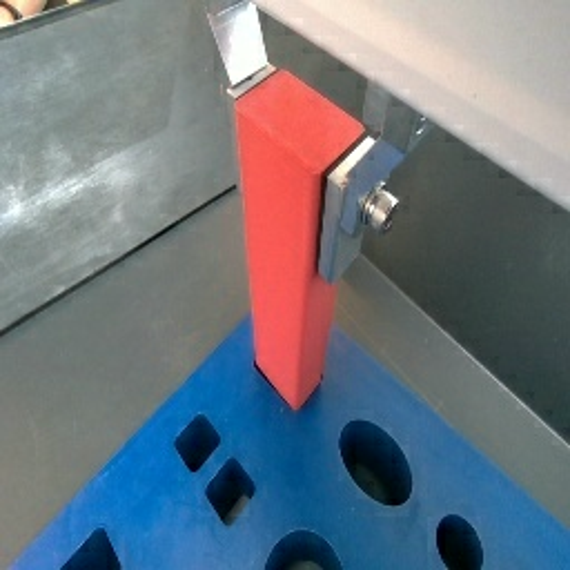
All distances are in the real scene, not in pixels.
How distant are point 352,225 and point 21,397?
0.326 metres

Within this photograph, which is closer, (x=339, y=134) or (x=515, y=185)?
(x=339, y=134)

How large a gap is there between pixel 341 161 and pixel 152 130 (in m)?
0.356

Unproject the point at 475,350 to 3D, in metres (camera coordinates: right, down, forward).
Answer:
(0.165, 0.042, 0.290)

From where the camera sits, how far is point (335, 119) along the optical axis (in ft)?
0.383

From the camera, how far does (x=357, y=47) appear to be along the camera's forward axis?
79mm

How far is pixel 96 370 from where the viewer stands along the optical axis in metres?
0.312

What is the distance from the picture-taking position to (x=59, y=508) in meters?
0.251

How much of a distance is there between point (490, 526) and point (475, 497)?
0.038 ft

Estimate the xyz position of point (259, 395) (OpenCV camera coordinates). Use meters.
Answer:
(-0.013, 0.055, 0.232)

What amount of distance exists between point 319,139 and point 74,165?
1.162ft

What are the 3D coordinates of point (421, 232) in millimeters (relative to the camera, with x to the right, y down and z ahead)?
(126, -34, 304)

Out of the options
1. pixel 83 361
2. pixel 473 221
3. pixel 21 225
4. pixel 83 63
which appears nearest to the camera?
pixel 473 221

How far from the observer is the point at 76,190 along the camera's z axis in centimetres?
37.1

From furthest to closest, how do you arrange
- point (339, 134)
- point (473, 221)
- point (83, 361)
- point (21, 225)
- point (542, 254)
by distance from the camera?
point (21, 225) > point (83, 361) > point (473, 221) > point (542, 254) > point (339, 134)

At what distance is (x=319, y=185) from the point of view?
0.111 m

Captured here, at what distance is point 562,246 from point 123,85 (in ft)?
1.413

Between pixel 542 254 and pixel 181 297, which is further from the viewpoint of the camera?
pixel 181 297

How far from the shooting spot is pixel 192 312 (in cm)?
34.0

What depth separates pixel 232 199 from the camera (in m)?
0.430

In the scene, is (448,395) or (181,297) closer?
(448,395)

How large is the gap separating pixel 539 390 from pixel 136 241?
1.284 ft

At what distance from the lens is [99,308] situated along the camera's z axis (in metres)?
0.352
